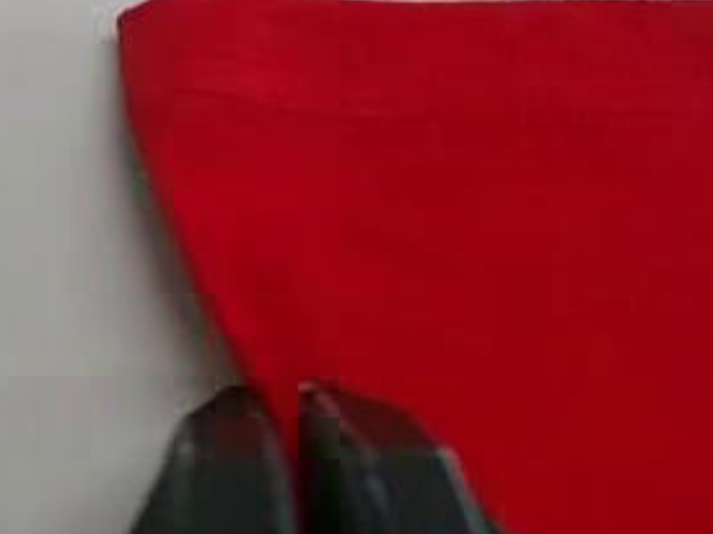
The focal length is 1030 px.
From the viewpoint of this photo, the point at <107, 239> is 11 cm away.
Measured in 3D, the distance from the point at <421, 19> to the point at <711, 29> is 4 cm.
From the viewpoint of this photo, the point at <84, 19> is 13 cm away.
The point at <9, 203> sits 11 cm from the camera.
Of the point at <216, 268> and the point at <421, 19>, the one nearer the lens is the point at <216, 268>.
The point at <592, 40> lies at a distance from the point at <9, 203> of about 8 cm.
